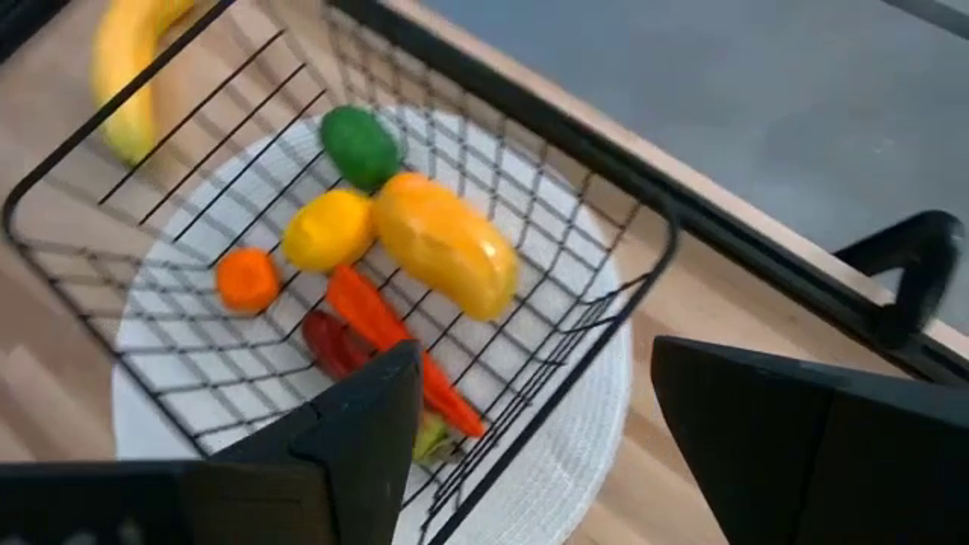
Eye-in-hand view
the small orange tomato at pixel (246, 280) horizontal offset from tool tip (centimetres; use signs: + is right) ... -18
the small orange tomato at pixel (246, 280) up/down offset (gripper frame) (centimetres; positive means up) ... -7
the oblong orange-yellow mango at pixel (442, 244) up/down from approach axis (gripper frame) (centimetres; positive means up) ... -3
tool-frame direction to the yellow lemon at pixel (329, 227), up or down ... down
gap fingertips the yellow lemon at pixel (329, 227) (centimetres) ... 25
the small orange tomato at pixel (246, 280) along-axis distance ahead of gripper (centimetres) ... 22
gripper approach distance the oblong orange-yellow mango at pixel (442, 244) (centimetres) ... 20
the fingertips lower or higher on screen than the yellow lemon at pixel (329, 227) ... lower
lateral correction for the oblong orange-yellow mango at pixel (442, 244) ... left
